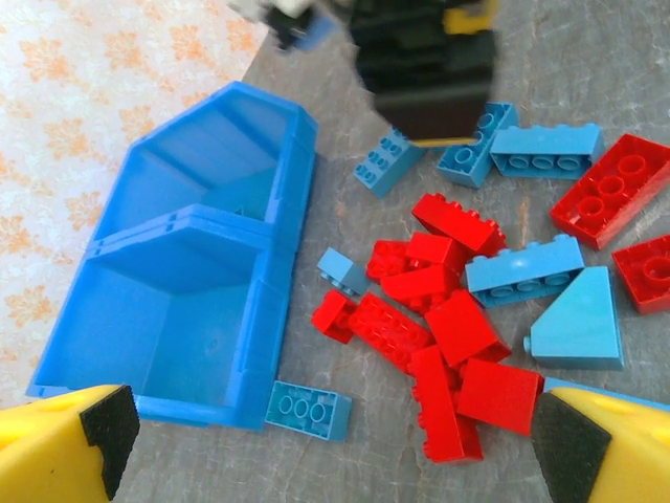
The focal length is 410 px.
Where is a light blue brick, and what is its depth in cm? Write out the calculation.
Pixel: (310, 411)
Edge pixels: (304, 433), (315, 388)
Size in pixels = sqrt((315 - 304)^2 + (433 - 388)^2) = 46 px
Actual size ≈ 3.2 cm
Depth = focal length * actual size / size in pixels = 410 * 3.2 / 46 = 28.5 cm
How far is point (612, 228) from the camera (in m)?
0.234
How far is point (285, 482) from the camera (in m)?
0.311
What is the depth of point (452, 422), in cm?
22.7
